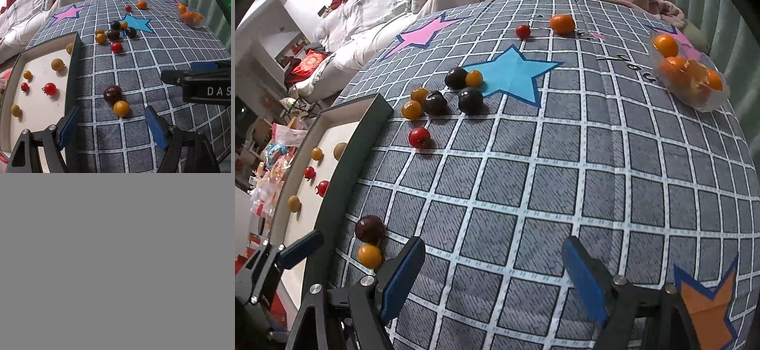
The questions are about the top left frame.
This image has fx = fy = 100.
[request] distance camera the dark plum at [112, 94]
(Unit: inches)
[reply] 5.4 inches
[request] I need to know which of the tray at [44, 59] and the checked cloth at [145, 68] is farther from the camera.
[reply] the tray
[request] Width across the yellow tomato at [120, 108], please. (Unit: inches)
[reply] 0.9 inches
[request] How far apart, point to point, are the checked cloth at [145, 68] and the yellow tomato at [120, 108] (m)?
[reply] 0.088 meters
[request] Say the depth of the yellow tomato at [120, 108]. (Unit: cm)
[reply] 12.8 centimeters
